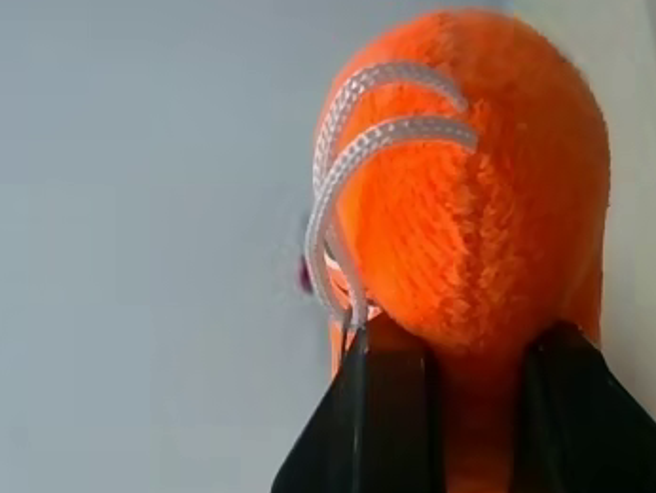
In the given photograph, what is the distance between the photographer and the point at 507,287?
0.07 m

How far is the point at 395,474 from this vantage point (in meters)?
0.06

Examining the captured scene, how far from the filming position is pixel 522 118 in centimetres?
7.2

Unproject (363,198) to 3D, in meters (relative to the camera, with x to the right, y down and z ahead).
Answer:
(0.004, -0.005, 0.078)

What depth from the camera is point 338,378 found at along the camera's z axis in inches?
2.92

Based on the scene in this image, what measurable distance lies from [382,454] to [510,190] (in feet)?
0.09

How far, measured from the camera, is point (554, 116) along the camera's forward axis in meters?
0.07

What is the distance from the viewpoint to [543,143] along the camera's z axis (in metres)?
0.07

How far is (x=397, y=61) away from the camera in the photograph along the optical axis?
77 millimetres

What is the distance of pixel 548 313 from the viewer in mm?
76

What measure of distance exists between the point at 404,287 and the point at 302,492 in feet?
0.08

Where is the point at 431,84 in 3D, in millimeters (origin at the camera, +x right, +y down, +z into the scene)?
(10, -16, 74)
